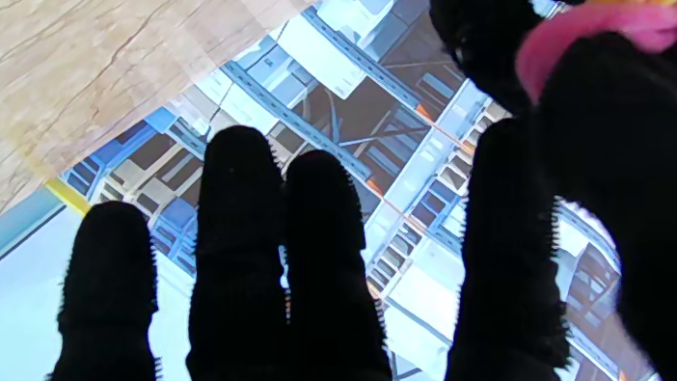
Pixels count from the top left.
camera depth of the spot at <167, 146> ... 0.51 m.
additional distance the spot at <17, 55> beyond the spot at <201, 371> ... 0.15 m.
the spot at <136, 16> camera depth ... 0.32 m.
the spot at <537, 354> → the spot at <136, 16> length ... 0.30 m.
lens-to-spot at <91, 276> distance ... 0.12 m.
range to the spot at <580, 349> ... 0.59 m.
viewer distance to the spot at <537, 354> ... 0.11 m.
